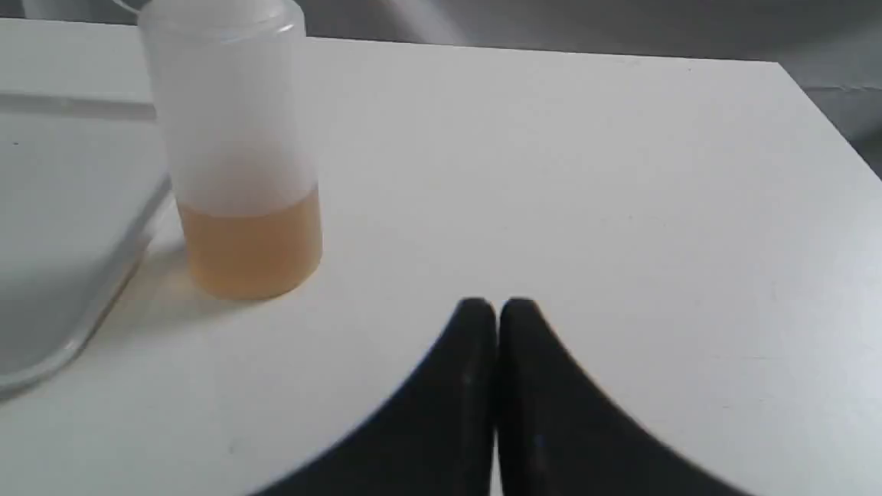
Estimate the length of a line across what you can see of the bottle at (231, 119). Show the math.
Real span ≈ 6.3 cm
Opposite edges: (163, 133), (299, 106)
Apparent span = √((299 - 163)² + (133 - 106)²) = 139 px
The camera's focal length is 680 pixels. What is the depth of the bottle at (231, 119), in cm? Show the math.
Distance from the camera = focal length · real span / apparent span = 680 · 6.3 / 139 = 30.8 cm
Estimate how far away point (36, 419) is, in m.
0.299
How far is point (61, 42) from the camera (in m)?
0.586
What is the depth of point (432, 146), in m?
0.521
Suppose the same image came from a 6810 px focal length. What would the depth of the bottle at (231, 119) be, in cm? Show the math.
Distance from the camera = focal length · real span / apparent span = 6810 · 6.3 / 139 = 308.7 cm
